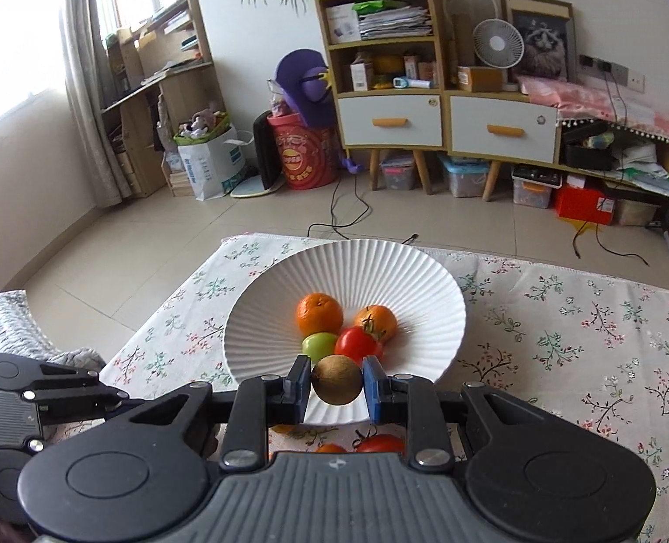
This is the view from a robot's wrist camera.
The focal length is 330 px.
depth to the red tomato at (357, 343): 0.241 m
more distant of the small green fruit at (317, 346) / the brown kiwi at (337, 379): The small green fruit
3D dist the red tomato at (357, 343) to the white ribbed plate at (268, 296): 0.116 m
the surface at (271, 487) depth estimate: 0.046 m
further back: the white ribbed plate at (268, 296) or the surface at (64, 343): The surface at (64, 343)
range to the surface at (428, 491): 0.045 m
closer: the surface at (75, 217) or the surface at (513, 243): The surface at (513, 243)
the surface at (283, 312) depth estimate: 0.309 m
